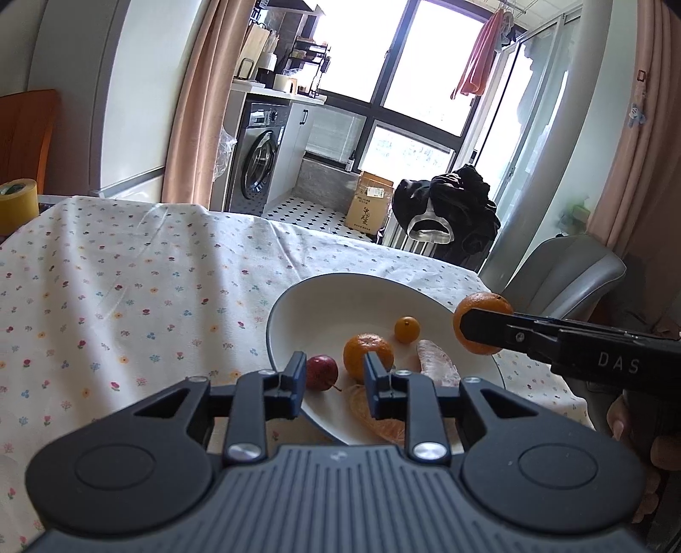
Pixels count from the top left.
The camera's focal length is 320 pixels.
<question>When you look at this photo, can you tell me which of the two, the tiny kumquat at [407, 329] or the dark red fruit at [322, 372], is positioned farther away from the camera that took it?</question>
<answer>The tiny kumquat</answer>
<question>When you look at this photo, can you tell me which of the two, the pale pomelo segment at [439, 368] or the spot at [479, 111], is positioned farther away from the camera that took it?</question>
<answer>The spot at [479, 111]</answer>
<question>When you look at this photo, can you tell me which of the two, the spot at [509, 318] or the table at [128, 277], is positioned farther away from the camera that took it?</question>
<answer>The table at [128, 277]</answer>
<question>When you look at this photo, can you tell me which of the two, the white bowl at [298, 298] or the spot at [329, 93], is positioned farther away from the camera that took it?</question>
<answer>The spot at [329, 93]</answer>
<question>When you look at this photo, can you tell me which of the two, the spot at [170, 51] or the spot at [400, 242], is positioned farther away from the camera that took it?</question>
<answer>The spot at [400, 242]</answer>
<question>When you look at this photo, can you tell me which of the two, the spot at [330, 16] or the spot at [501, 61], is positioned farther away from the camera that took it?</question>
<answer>The spot at [330, 16]</answer>
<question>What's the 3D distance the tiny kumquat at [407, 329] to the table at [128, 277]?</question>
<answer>10.8 inches</answer>
